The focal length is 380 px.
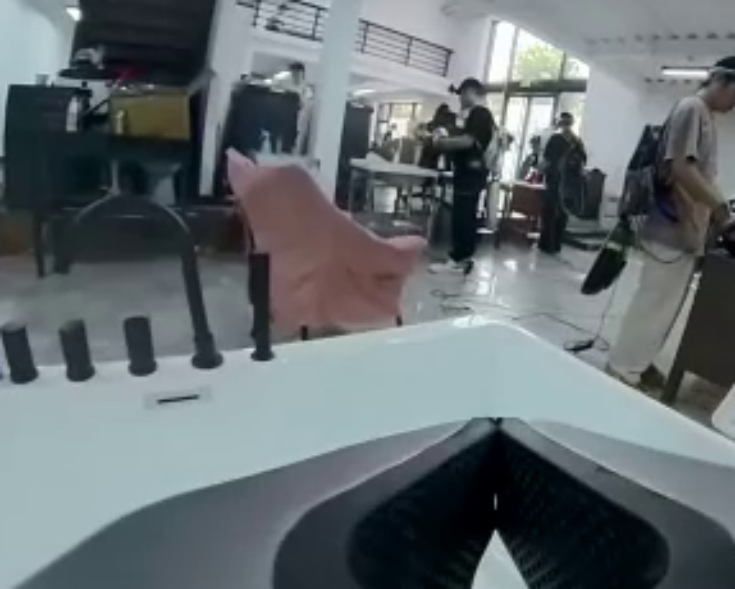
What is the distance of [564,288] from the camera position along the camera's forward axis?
3012mm

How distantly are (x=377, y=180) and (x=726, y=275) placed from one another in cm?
290.1

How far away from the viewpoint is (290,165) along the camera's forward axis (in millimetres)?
1179

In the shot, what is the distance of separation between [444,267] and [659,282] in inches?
81.47

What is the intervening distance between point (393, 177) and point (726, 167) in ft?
14.846

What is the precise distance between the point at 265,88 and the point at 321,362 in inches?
117.50

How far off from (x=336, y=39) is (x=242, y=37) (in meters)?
1.143

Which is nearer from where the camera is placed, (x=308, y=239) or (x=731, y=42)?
(x=308, y=239)

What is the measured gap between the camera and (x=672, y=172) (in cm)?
107.9

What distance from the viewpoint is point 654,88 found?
12.072 ft

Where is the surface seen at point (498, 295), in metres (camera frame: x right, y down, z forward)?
(0.951, 0.027, 2.762)

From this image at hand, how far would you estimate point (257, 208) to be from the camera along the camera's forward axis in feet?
4.509

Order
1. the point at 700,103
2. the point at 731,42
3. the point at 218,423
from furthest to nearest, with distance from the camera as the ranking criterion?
the point at 731,42 > the point at 700,103 > the point at 218,423

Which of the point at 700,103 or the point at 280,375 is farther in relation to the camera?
the point at 700,103

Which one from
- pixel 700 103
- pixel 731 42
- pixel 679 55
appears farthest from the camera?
pixel 679 55

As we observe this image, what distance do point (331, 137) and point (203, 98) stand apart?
42.60 inches

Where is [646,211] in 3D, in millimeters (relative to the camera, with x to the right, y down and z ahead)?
(1098, -309, 1244)

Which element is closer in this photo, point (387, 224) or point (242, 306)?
point (242, 306)

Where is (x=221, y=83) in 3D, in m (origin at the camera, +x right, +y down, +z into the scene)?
(-1.363, -1.760, 3.144)

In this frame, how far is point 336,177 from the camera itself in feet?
10.820

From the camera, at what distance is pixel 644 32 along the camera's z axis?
118.15 inches

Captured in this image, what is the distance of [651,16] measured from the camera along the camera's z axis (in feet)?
8.554

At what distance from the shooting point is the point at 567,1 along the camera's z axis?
295.0cm
